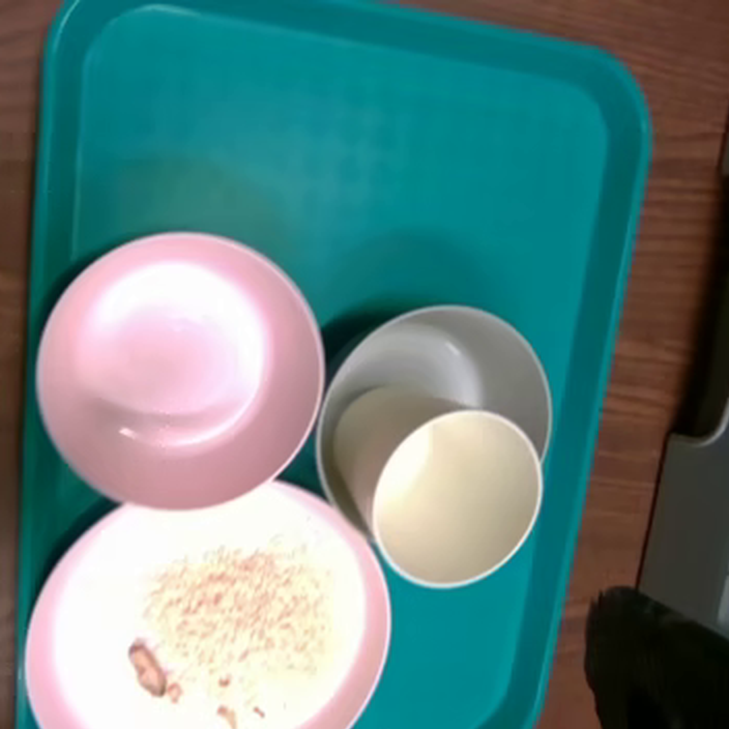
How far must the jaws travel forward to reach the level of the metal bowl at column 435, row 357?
9.5 inches

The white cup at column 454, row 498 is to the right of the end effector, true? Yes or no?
yes

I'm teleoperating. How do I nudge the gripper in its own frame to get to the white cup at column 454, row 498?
right 3.3 inches, down 4.4 inches, forward 7.0 inches

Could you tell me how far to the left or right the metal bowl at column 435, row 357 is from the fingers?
right 3.3 inches

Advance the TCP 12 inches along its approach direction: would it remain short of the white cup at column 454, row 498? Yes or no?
no

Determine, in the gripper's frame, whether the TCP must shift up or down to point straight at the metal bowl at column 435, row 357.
down

